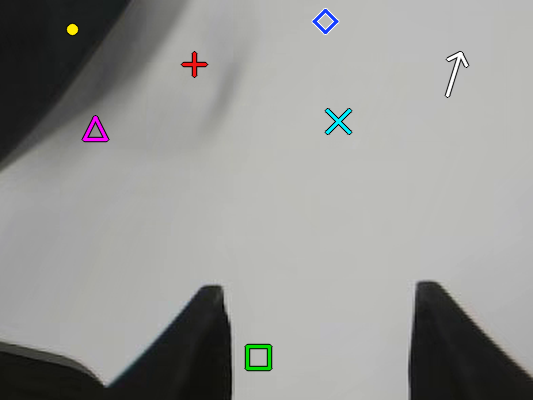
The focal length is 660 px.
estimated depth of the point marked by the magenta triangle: 448 mm
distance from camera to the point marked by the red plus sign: 476 mm
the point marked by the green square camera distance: 355 mm
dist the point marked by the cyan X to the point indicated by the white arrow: 110 mm
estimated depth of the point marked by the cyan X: 442 mm
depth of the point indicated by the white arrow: 470 mm
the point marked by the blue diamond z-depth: 495 mm
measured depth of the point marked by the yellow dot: 451 mm
